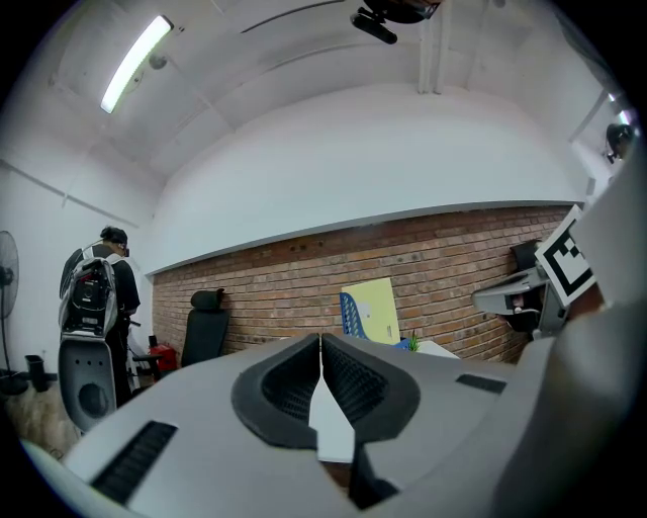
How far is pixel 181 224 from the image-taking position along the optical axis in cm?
124.6

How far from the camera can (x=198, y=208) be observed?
1196 millimetres

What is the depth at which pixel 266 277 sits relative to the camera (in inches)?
38.99

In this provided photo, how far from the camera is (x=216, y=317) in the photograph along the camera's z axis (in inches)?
35.03

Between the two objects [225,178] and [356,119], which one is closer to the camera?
[356,119]

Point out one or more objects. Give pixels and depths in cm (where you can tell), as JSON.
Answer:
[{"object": "folder", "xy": [376, 311], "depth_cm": 46.7}, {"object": "backpack", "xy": [94, 294]}]

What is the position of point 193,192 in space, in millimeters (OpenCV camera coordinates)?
(-1407, -734, 1307)

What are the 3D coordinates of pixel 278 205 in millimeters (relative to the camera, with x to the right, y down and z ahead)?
(-276, -342, 925)

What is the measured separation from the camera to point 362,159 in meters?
0.85

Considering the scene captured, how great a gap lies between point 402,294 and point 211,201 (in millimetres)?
1640

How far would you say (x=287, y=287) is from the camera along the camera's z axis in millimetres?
935

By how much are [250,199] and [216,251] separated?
0.46m

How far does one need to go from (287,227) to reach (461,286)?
3.477 feet

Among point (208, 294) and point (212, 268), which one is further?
point (212, 268)

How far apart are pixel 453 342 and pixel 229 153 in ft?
7.89

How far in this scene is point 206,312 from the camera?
3.055 ft

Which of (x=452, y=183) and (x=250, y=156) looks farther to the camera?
(x=250, y=156)

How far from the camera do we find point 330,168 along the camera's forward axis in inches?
35.08
